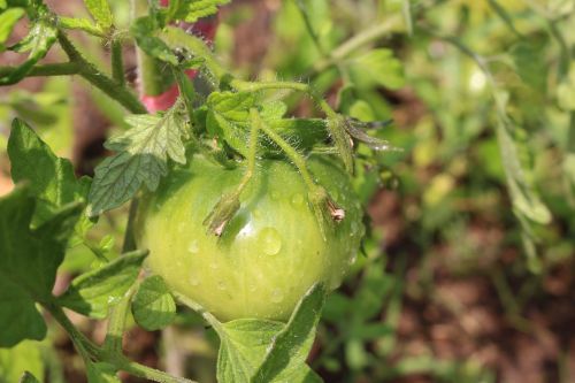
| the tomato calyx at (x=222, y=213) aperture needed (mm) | 5 |
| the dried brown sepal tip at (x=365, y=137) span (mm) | 17 |
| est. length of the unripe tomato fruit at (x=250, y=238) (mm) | 62 |
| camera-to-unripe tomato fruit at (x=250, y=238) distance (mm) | 324 |
